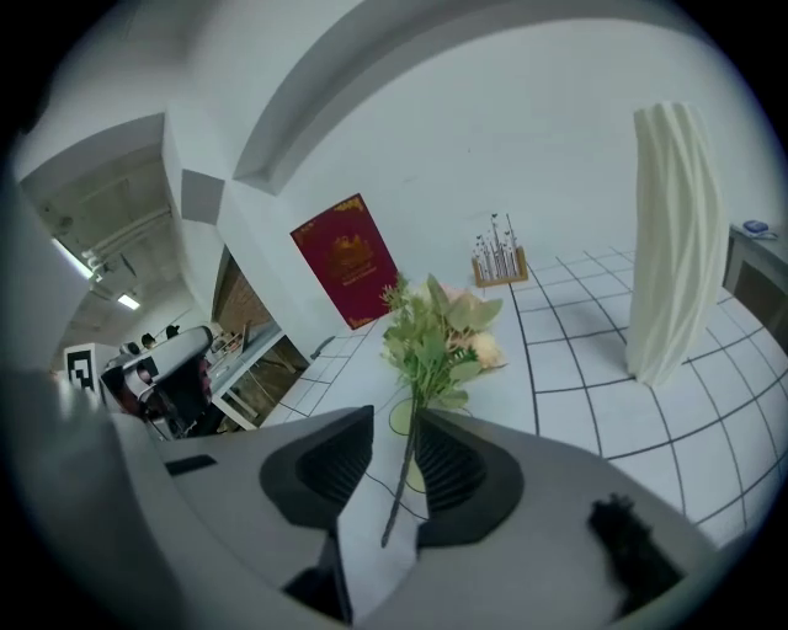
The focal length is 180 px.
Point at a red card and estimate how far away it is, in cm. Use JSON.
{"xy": [342, 246], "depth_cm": 37.8}
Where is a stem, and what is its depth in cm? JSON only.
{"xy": [409, 449], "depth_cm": 15.6}
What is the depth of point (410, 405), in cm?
20.8
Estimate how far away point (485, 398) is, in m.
0.174
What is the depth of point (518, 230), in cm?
41.7
